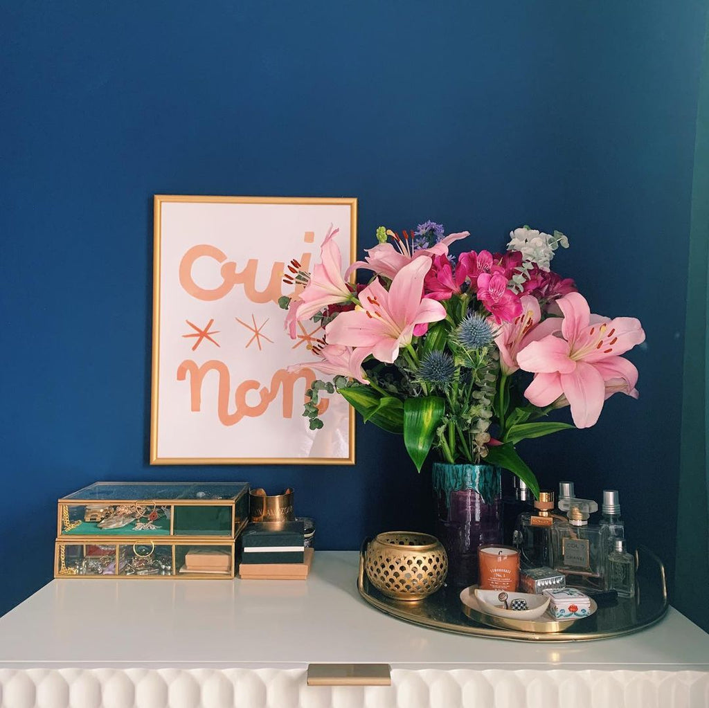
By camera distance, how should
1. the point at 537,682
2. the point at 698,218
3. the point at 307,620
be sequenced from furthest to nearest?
the point at 698,218
the point at 307,620
the point at 537,682

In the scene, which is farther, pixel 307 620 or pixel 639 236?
pixel 639 236

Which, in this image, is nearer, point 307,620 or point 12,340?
point 307,620

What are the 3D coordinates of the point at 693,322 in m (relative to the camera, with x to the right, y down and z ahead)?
(0.64, -0.06, 1.16)

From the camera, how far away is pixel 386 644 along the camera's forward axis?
82 cm

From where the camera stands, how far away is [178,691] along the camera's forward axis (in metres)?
0.76

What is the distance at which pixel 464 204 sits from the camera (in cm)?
129

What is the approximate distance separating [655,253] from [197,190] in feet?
3.16

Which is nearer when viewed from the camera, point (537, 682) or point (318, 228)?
point (537, 682)

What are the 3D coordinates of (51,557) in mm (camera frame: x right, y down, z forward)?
(-620, 417, 1256)

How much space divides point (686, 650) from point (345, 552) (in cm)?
64

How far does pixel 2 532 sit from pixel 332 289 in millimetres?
873

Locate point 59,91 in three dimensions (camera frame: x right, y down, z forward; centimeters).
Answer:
(-62, -55, 129)

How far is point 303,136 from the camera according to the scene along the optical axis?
4.25 ft

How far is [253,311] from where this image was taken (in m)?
1.26

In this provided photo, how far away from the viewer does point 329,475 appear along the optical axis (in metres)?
1.27

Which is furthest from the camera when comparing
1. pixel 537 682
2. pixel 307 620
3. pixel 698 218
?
pixel 698 218

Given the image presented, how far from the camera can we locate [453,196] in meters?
1.29

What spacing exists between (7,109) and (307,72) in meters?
0.64

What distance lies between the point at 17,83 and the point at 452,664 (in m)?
1.37

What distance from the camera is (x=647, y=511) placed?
125cm

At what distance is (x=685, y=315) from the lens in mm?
1256

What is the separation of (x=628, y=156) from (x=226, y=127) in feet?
2.78
